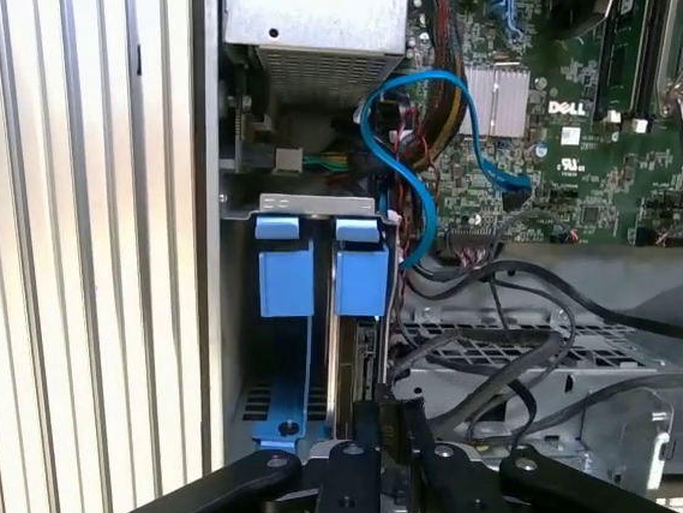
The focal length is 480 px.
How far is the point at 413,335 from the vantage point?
1.016ft

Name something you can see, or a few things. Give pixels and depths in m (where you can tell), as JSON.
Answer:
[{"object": "metal grille", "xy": [479, 340], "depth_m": 0.300}, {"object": "disk", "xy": [358, 364], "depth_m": 0.199}, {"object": "blue rail", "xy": [280, 428], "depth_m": 0.228}, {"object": "blue cable", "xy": [426, 215]}, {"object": "drive cage", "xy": [289, 206], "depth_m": 0.181}, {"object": "motherboard", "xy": [589, 159], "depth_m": 0.328}]

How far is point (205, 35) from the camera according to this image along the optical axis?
15.7 centimetres

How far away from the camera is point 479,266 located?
32.7 centimetres

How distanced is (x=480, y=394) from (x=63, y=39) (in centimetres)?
33.4

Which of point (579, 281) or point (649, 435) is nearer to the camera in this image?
point (649, 435)

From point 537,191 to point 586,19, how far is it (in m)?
0.11

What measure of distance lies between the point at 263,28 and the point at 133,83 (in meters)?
0.19

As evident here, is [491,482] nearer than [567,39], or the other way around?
[491,482]

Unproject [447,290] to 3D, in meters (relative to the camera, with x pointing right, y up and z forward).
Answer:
(0.076, -0.024, 0.342)

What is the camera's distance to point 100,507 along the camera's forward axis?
34.9cm

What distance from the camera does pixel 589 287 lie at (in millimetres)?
359

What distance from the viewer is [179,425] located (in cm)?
34.8

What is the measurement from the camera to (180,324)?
13.40 inches

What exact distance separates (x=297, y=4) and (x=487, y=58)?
7.48 inches

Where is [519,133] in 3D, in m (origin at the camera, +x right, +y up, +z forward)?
(0.117, 0.080, 0.313)

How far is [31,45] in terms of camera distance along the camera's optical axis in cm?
30.1
